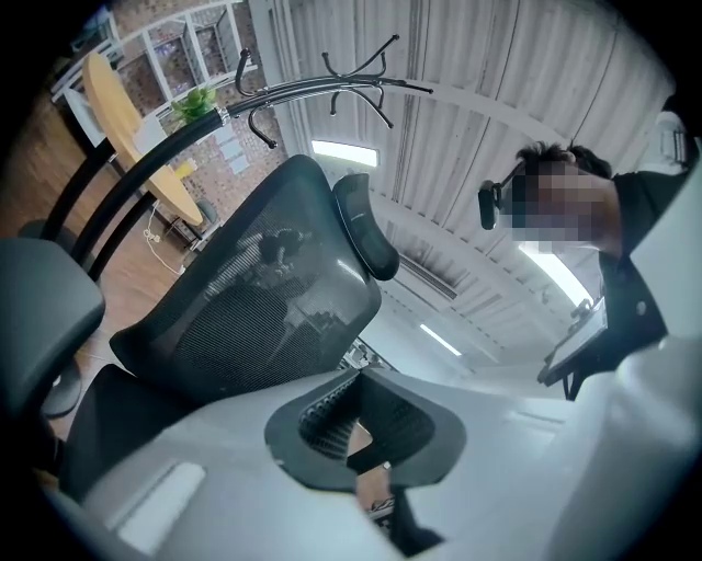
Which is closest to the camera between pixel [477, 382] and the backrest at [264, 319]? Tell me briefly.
Should be the backrest at [264, 319].
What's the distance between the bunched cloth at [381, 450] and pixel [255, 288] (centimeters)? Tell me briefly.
No bunched cloth in view, so I can't say.
